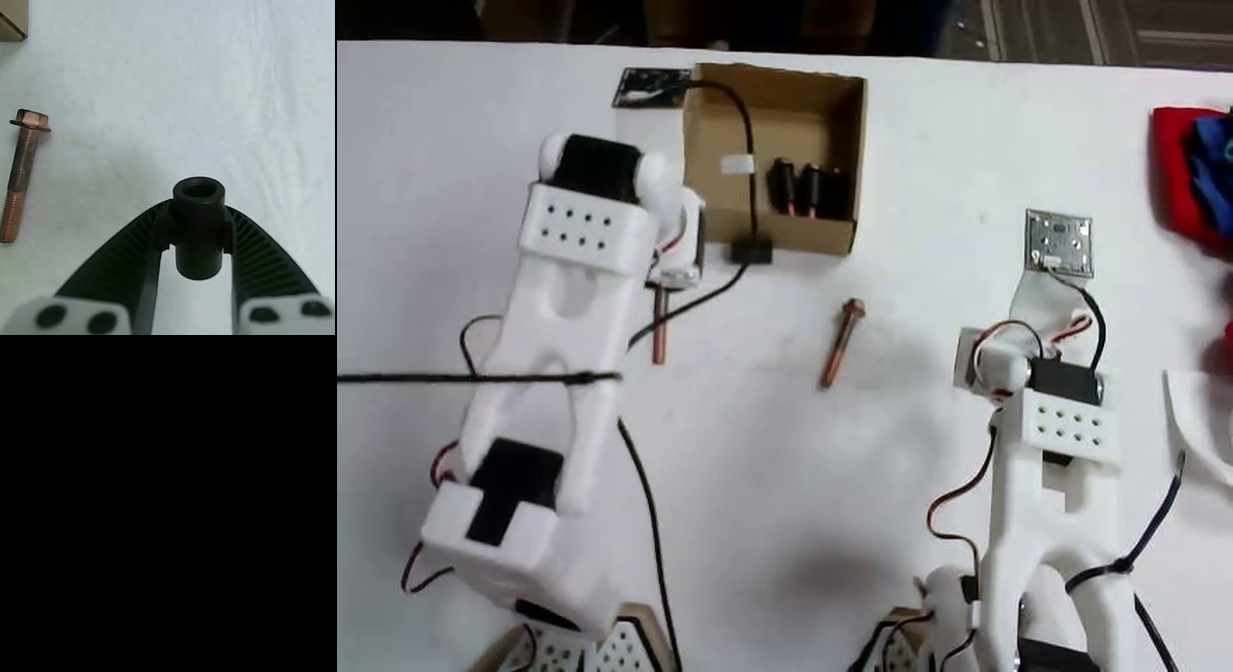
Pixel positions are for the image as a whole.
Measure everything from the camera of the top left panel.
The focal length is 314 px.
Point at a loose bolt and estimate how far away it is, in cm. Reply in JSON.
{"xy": [21, 175], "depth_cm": 17.6}
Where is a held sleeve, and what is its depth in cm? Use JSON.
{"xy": [199, 210], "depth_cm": 11.8}
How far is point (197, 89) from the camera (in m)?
0.184
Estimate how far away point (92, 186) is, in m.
0.182
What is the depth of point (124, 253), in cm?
10.1
